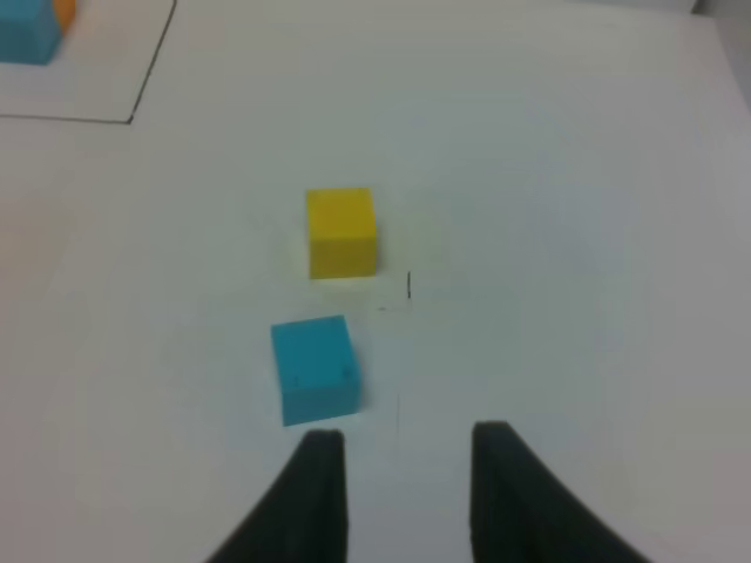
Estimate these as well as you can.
Please report the distance between the lens and the blue cube. Answer in millimetres. -> Approximately 364 mm.
Set the gripper width for the blue cube: how wide is it? Answer in millimetres. -> Approximately 41 mm.
